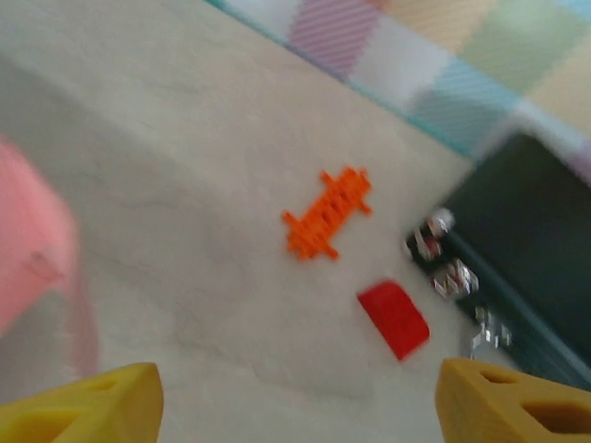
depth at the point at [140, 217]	32.3 centimeters
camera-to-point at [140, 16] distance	43.4 centimeters
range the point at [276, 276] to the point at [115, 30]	29.7 centimeters
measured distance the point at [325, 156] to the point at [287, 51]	15.1 centimeters
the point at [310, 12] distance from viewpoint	46.5 centimeters
